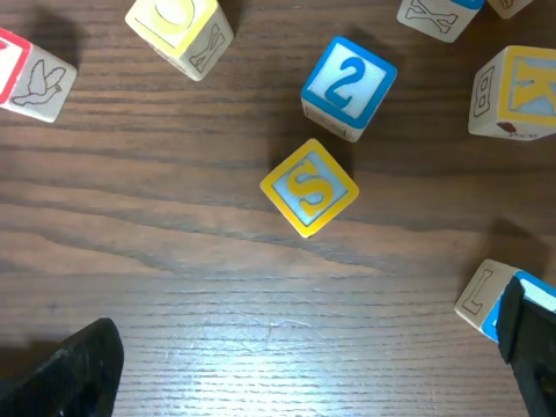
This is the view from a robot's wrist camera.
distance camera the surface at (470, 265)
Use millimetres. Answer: That's 173 mm.
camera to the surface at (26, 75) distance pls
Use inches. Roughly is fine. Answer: I'd say 7 in.
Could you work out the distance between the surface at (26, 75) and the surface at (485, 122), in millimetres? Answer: Around 199 mm, point to point.
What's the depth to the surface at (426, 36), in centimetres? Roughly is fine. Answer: Close to 18 cm.
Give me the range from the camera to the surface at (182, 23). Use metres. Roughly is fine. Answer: I'd say 0.16 m.
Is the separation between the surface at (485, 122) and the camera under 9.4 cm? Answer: No.
